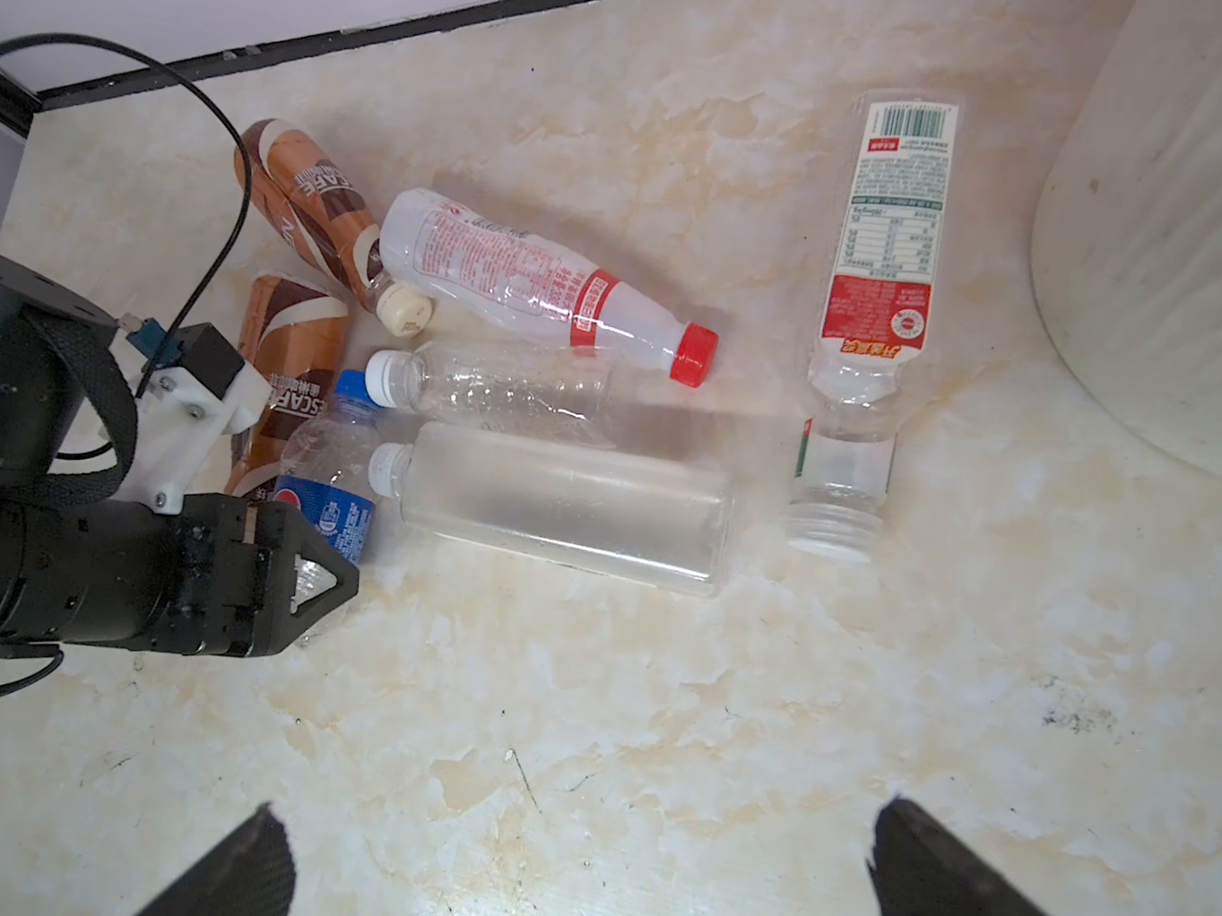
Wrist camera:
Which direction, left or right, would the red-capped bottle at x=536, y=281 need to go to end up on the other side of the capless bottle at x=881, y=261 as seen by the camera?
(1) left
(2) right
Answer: 2
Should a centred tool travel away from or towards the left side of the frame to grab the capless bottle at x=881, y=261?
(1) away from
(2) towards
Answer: 1
